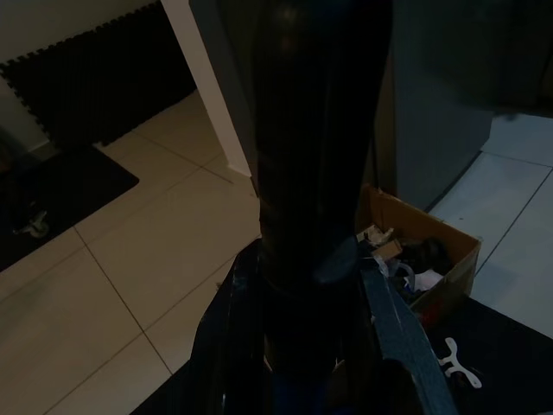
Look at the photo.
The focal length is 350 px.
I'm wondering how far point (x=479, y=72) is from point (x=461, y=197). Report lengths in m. 0.34 meters
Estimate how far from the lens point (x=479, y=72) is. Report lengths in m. 0.89 meters
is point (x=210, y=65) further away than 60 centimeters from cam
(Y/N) Y
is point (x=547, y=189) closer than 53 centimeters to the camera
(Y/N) N
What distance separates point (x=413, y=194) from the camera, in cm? 87 centimeters
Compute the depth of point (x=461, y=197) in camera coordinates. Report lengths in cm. 99 centimeters
